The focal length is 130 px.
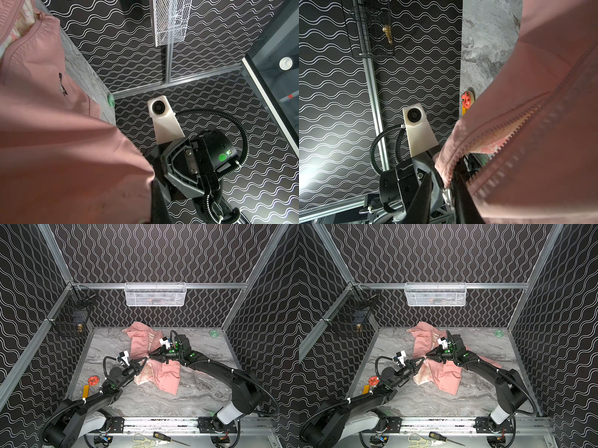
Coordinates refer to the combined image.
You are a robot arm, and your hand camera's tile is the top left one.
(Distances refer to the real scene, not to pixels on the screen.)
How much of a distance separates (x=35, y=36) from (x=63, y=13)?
0.26 meters

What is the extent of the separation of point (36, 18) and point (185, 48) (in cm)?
59.7

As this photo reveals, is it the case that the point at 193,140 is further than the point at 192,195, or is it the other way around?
the point at 193,140

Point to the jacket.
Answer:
(43, 145)

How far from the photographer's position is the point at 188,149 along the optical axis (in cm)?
16.5

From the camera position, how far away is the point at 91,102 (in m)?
0.40

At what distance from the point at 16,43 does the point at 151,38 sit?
1.653ft

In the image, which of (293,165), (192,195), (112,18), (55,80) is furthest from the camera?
(293,165)

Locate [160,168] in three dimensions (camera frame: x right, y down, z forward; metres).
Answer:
(0.015, 0.069, 0.165)

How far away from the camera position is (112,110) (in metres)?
0.77

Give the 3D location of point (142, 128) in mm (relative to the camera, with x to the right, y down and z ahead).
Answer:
(-45, 97, 821)

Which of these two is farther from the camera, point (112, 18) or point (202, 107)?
point (202, 107)

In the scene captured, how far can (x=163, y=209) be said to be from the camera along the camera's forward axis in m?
0.07

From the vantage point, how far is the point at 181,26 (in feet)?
1.34

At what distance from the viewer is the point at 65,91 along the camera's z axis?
30.5 cm

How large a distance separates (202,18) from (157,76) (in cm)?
39.7

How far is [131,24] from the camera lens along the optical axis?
51.2 cm

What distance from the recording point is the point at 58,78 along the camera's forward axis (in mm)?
281
